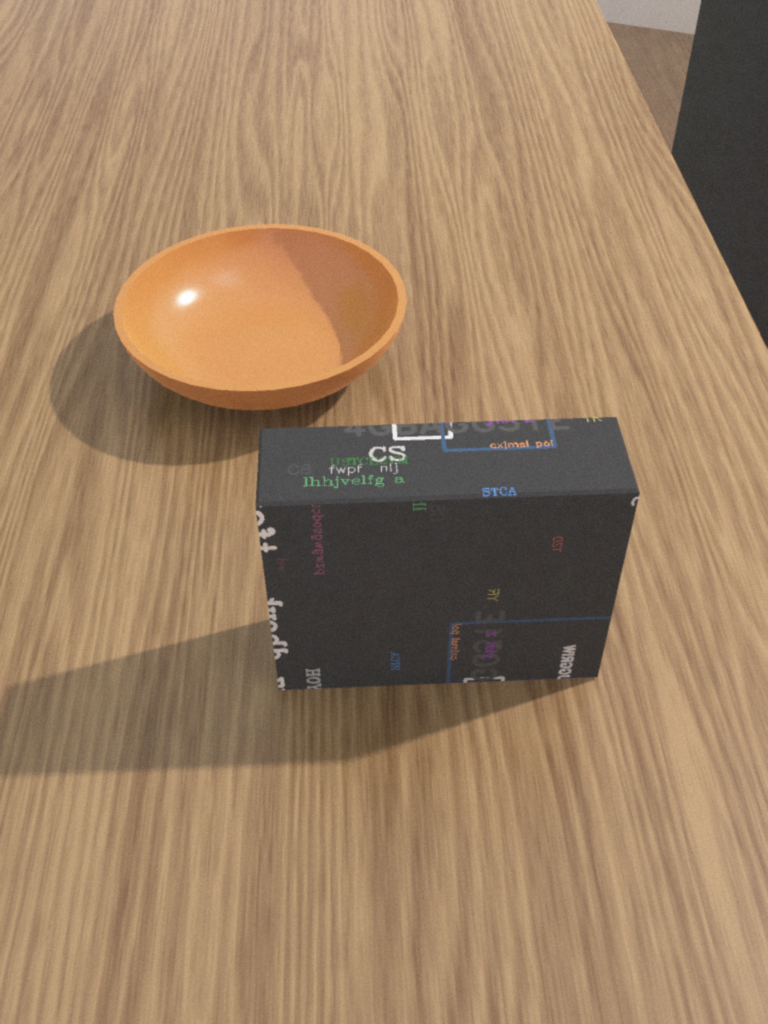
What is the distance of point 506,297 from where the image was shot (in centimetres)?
43.7

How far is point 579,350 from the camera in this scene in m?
0.41

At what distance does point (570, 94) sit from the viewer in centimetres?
57.2

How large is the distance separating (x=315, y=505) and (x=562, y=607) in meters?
0.07

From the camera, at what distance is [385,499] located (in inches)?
9.80

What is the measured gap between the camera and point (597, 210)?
486 millimetres

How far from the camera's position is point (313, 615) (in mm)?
277

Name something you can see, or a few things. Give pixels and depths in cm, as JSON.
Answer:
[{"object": "bowl", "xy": [261, 315], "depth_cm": 42.2}]

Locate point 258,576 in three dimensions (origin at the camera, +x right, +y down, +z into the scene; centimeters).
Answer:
(-3.9, 2.0, 33.1)

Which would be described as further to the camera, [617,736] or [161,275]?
[161,275]

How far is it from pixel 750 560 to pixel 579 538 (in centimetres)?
10.0

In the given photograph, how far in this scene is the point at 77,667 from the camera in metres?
0.31

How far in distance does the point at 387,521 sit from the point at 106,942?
0.390 feet

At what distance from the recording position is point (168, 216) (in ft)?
1.59

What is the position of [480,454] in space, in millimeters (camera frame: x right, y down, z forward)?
(23, -14, 259)

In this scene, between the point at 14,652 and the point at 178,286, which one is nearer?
the point at 14,652

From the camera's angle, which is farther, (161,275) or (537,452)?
(161,275)

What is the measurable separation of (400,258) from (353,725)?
236 mm
